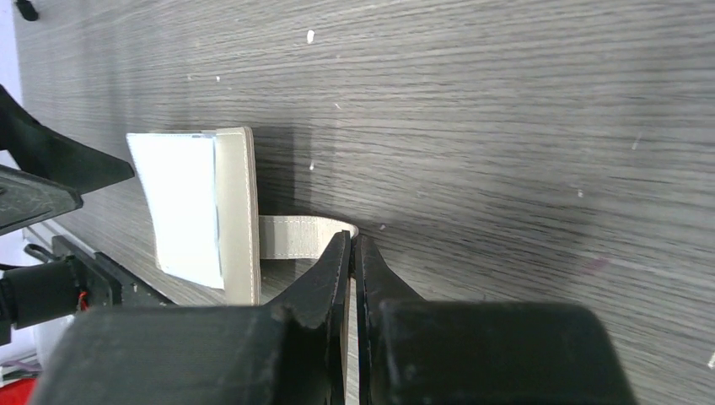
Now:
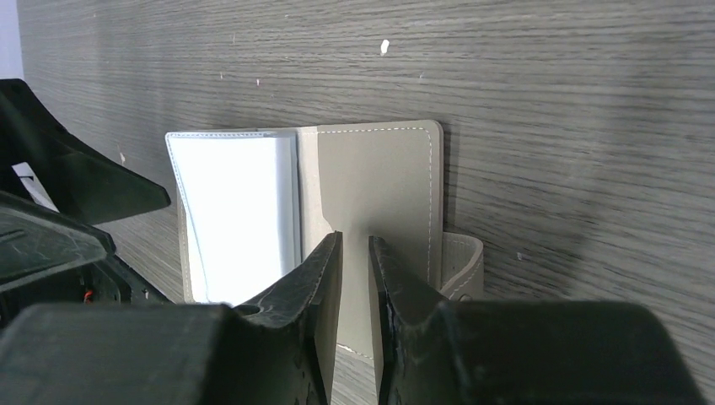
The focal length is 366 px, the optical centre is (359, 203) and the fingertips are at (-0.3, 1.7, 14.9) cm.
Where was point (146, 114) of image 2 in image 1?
[129, 120]
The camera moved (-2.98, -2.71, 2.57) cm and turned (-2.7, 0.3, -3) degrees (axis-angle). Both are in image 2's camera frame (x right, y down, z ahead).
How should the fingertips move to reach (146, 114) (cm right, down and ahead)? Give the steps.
In image 1: (129, 120)
Lens distortion: small
Corrected for the turn = (129, 120) rotated by (2.7, -0.3, 3) degrees = (129, 89)
Shift in y = 89 − 114 = -25 px
Pixels from centre = 89 − 203 = -114 px
Depth = (focal length × move down − pixels from centre × move ahead) ÷ shift = (366 × (-2.71) − (-114) × 2.57) ÷ (-25) = (-991.86 − (-292.98)) ÷ (-25) = -698.88 ÷ (-25) = 28.0 cm
Right of the camera ≈ -16.5 cm
Down from the camera ≈ -6.9 cm
Offset = (right, down, depth) − fingertips = (-16.5, -6.9, 28.0) − (-0.3, 1.7, 14.9) = (-16.2, -8.6, 13.1) cm
Between the fingers? no
